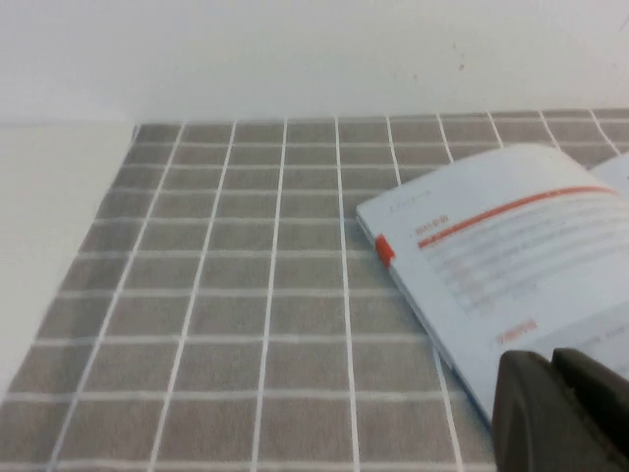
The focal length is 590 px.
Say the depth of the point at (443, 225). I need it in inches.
16.4 inches
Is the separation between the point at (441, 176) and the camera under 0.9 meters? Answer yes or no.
Yes
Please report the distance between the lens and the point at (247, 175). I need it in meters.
0.520 meters
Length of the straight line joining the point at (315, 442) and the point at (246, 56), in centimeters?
39.1 centimeters
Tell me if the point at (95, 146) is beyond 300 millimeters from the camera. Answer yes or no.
Yes
